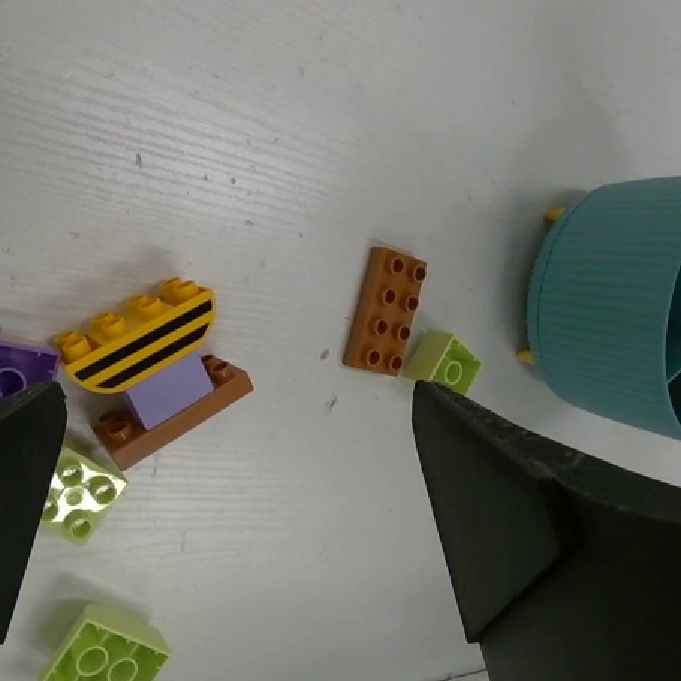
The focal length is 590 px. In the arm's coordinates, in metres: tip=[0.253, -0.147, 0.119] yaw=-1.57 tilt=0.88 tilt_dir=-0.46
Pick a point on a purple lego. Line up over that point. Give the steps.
Purple lego: at (181, 382)
Where the gripper would land: (139, 350)
Offset right in the image ≈ 0.017 m
Offset up in the image ≈ -0.014 m
Image right, in the arm's axes = (cos(yaw), sin(yaw)) = (cos(-1.57), sin(-1.57)) = (0.001, -1.000)
Image up, in the arm's axes = (-sin(yaw), cos(yaw)) = (1.000, 0.001)
Move = offset right × image right + offset up × image up = 0.017 × (0.001, -1.000) + (-0.014) × (1.000, 0.001) = (-0.014, -0.017) m
Goal = tip + move = (0.253, -0.147) + (-0.014, -0.017) = (0.239, -0.164) m
Length of the move = √((-0.014)² + (-0.017)²) = 0.022 m
Lined up before moving (within 0.02 m)? 0.022 ≥ 0.02, so no
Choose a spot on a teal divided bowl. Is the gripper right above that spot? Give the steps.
Teal divided bowl: at (630, 285)
Where the gripper would land: (139, 350)
Offset right in the image ≈ 0.232 m
Offset up in the image ≈ 0.020 m
Image right, in the arm's axes = (cos(yaw), sin(yaw)) = (cos(-1.57), sin(-1.57)) = (0.001, -1.000)
Image up, in the arm's axes = (-sin(yaw), cos(yaw)) = (1.000, 0.001)
Move = offset right × image right + offset up × image up = 0.232 × (0.001, -1.000) + 0.020 × (1.000, 0.001) = (0.020, -0.232) m
Goal = tip + move = (0.253, -0.147) + (0.020, -0.232) = (0.273, -0.379) m
Length of the move = √(0.020² + (-0.232)²) = 0.233 m
Lined up (within 0.02 m)? 0.233 ≥ 0.02, so no
